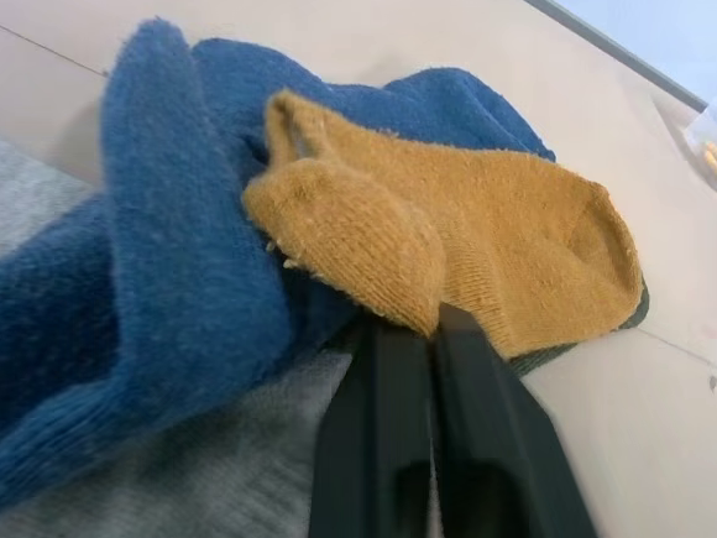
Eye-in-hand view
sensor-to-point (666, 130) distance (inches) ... 15.9
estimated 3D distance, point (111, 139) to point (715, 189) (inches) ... 17.2
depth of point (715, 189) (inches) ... 14.7
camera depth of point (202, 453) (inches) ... 3.7
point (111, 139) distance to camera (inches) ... 3.0
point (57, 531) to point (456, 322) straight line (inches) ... 2.8
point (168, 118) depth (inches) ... 3.4
